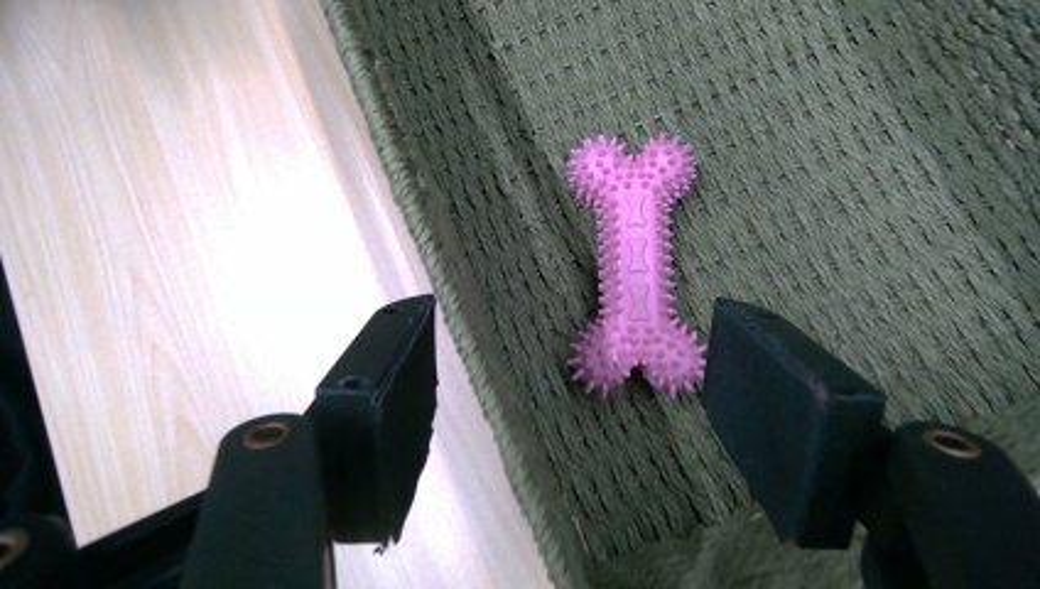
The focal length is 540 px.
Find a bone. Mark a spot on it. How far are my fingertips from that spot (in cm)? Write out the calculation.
Where the fingertips would meet: at (561, 325), depth: about 11.2 cm
Bone: at (636, 263), depth: about 22.7 cm
Ahead = object depth - fingertip depth = 22.7 - 11.2 = 11.5 cm
Right of the fingertips: about 4.1 cm
Down from the fingertips: about -1.9 cm
Straight-line distance = sqrt(ahead^2 + right^2 + down^2) = sqrt(11.5^2 + 4.1^2 + (-1.9)^2) = 12.4 cm
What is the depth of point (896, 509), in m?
0.062
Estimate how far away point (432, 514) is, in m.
0.250
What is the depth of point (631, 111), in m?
0.271
